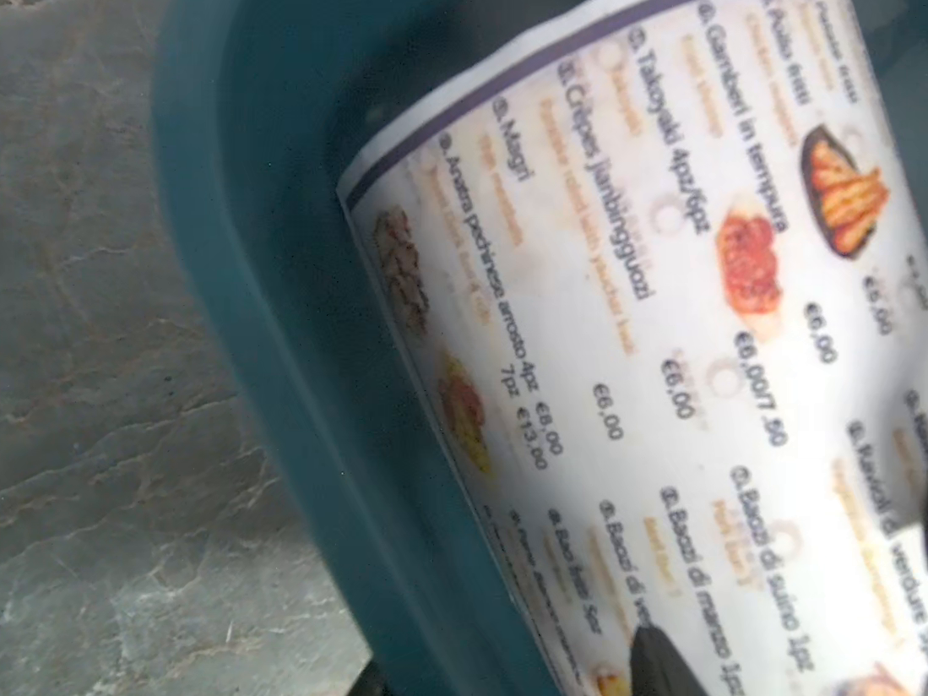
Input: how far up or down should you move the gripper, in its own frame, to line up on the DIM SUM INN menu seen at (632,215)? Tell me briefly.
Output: The gripper should go 60 millimeters up.
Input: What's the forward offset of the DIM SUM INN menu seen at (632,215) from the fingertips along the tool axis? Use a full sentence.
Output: Measured along the approach axis, the fingertips are short of the DIM SUM INN menu seen at (632,215) by 30 millimeters.
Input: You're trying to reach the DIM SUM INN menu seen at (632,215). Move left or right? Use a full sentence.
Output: In this image, the DIM SUM INN menu seen at (632,215) sits on the gripper's right.
